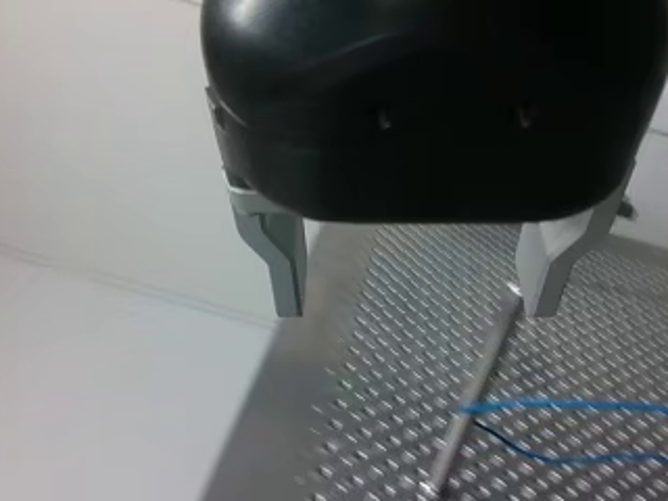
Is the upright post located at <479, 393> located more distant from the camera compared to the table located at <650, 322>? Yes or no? No.
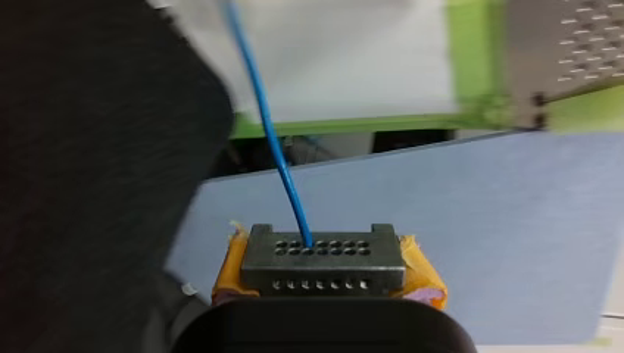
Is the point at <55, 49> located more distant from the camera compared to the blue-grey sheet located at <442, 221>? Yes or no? No.
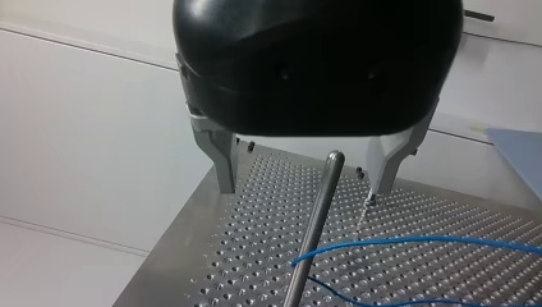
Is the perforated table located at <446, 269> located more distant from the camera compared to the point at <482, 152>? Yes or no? No.
